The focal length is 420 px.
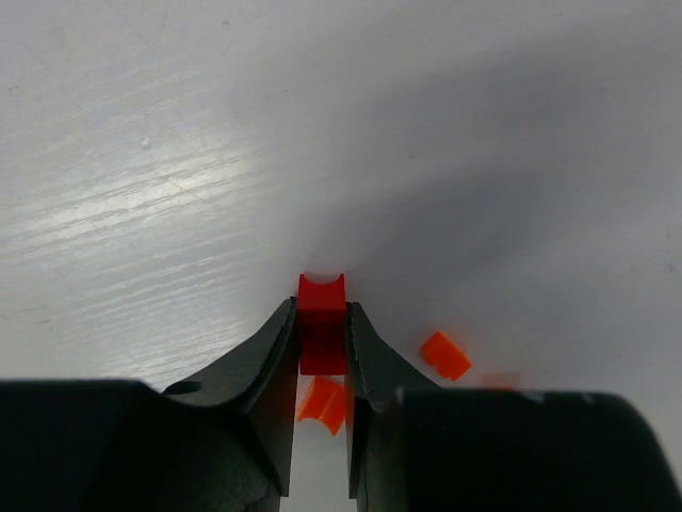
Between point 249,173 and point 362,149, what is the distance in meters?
0.039

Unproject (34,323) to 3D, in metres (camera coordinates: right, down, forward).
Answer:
(-0.111, 0.024, 0.150)

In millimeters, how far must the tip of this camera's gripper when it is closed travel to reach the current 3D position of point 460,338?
54

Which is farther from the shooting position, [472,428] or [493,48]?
[493,48]

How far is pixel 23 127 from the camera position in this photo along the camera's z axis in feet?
0.443

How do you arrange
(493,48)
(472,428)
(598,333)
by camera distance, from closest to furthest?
(472,428)
(493,48)
(598,333)

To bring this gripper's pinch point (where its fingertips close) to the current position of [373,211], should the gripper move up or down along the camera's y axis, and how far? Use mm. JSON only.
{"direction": "up", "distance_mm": 34}

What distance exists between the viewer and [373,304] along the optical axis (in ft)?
0.502

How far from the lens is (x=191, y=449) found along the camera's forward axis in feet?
0.107

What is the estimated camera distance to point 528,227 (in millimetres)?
149

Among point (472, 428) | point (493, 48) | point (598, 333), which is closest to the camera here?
point (472, 428)

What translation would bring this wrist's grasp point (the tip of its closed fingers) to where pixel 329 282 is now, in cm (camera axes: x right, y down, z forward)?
(0.2, -0.9, 0.1)

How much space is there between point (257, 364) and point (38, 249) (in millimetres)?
107

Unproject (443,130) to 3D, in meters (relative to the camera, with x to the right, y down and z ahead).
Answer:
(0.035, -0.043, 0.140)

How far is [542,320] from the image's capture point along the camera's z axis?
0.517 feet

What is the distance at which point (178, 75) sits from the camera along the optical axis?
0.133m

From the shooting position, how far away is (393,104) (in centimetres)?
13.8

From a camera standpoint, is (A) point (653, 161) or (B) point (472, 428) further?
(A) point (653, 161)

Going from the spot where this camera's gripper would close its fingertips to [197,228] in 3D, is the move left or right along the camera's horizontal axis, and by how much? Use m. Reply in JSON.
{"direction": "left", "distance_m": 0.043}

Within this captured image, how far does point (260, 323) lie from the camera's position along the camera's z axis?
0.153 m

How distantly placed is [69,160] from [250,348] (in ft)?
0.316

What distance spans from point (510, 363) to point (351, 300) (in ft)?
0.222

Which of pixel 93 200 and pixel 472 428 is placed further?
pixel 93 200

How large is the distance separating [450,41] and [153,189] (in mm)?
110

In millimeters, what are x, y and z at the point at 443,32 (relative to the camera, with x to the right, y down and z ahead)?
(34, -73, 134)

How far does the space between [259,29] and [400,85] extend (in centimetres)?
4.8

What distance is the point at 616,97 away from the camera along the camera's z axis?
14.0cm
